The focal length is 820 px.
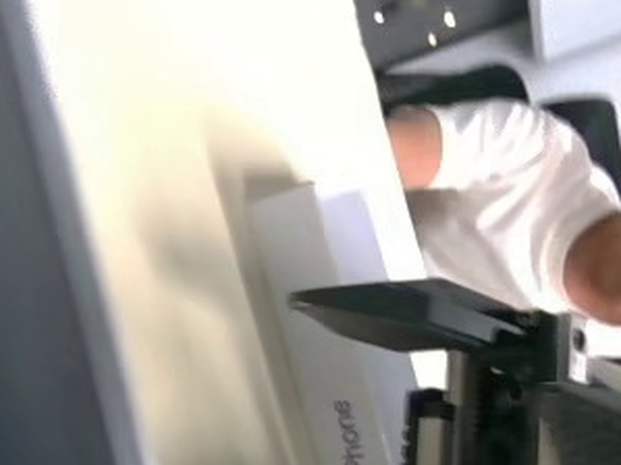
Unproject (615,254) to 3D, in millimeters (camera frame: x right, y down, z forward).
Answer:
(341, 28, 986)

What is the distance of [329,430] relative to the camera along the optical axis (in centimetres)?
33.4

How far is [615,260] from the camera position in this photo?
3.231ft

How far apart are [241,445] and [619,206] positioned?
840 mm

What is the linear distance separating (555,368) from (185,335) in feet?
0.359

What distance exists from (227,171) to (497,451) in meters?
0.171

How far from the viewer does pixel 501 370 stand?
23.9 centimetres

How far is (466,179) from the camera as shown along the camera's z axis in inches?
39.43

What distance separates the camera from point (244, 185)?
0.363 metres

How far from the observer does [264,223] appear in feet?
1.166

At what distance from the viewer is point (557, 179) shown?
1.016 m

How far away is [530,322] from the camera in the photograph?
234mm

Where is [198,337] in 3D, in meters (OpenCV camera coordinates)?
(-0.037, 0.035, 0.268)

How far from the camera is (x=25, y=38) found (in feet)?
0.518

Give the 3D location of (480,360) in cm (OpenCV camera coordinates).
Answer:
(4.8, 3.7, 24.1)

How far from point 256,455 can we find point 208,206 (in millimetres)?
96
